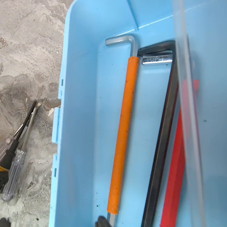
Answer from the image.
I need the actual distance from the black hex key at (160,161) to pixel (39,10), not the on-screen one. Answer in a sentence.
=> I get 13.0 inches.
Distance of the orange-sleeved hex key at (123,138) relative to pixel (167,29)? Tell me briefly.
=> 4.8 inches
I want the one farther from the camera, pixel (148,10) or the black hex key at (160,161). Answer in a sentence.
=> I'd go with pixel (148,10).
